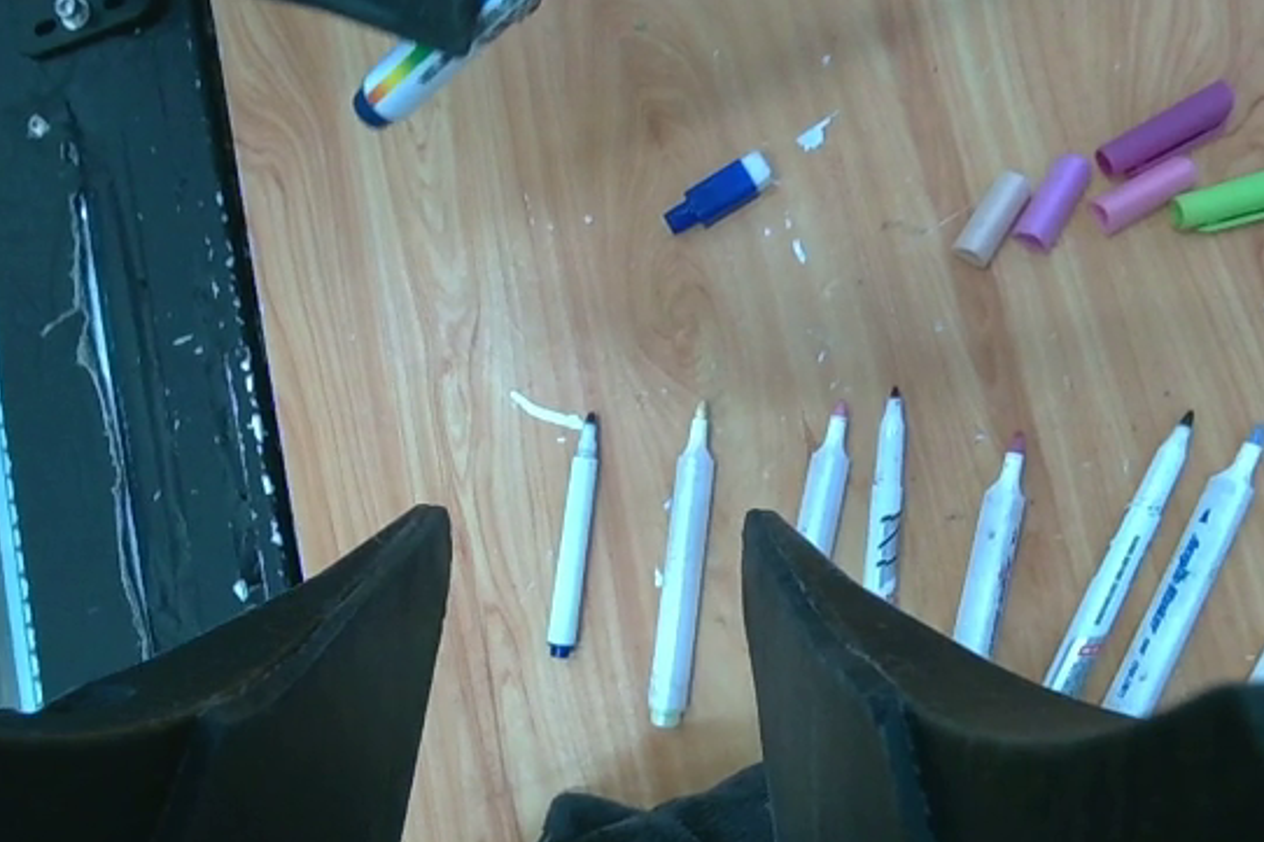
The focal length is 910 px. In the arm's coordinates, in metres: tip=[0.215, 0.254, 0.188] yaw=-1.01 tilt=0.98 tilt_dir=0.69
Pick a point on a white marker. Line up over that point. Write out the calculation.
White marker: pixel (1148, 663)
Where the gripper would land: (703, 519)
Offset right in the picture ≈ 0.139 m
Offset up in the picture ≈ -0.044 m
Picture right, in the arm's axes = (cos(yaw), sin(yaw)) = (cos(-1.01), sin(-1.01)) = (0.532, -0.847)
Picture up, in the arm's axes = (-sin(yaw), cos(yaw)) = (0.847, 0.532)
Move = offset right × picture right + offset up × picture up = 0.139 × (0.532, -0.847) + (-0.044) × (0.847, 0.532) = (0.037, -0.141) m
New position = tip + move = (0.215, 0.254) + (0.037, -0.141) = (0.252, 0.113) m
Length of the move = √(0.037² + (-0.141)²) = 0.146 m
Lined up before the move (within 0.02 m)? 0.146 ≥ 0.02, so no
